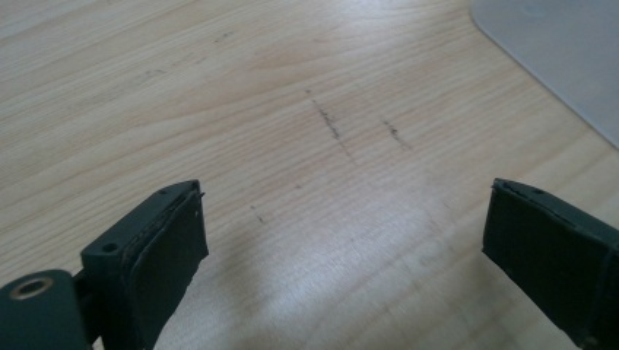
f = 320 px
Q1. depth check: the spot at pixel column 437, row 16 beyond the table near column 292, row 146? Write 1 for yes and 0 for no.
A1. 1

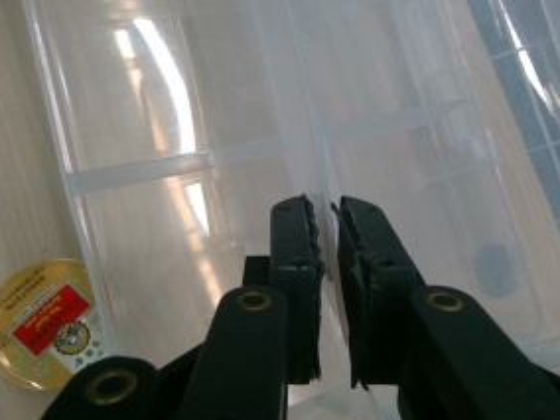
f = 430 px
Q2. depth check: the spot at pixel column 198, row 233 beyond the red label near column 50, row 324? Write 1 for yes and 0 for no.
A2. 1

